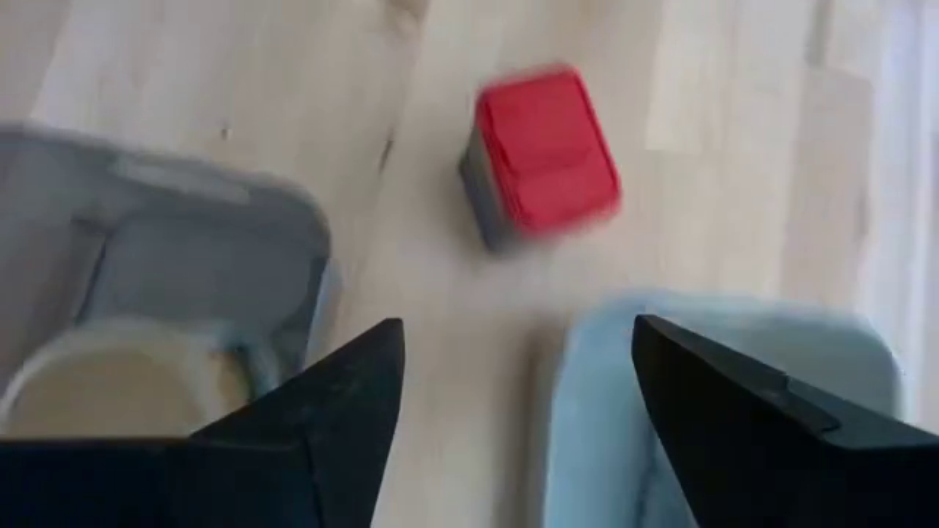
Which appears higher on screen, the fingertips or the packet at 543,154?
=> the packet at 543,154
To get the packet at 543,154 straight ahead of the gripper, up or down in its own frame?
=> up
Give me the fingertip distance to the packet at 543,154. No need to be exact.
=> 8 cm
